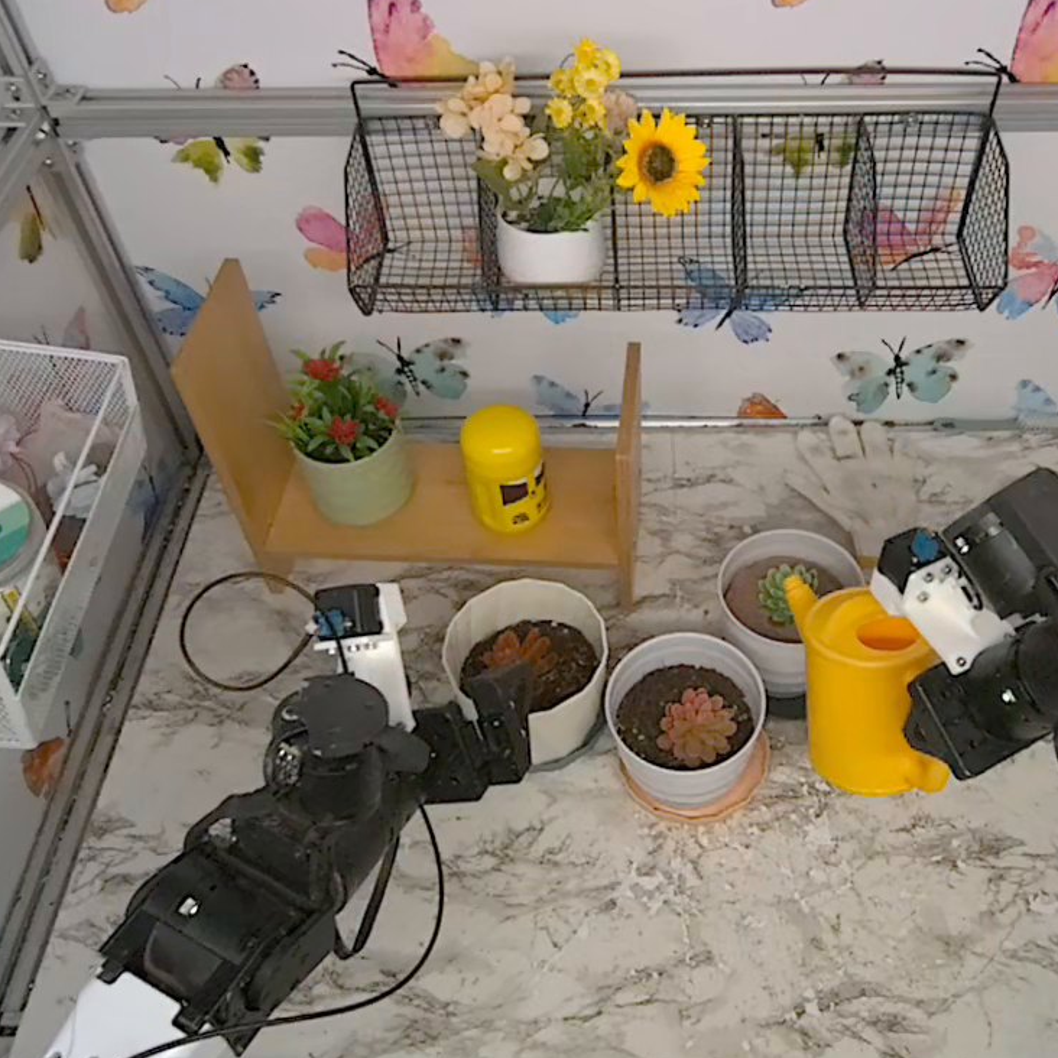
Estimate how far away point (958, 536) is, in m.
0.584
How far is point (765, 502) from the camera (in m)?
1.175
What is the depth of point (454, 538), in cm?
103.7
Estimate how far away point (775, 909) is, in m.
0.892
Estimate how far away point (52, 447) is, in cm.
80.2
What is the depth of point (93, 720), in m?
1.052
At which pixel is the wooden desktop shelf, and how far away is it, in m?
(240, 405), 0.984 m
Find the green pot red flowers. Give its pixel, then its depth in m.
(353, 461), 0.971 m
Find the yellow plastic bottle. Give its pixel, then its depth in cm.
(505, 460), 97.7 cm
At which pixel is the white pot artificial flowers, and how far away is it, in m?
(551, 164), 0.878 m
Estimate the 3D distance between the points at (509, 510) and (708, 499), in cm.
25.3
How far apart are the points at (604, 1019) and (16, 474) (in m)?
0.592
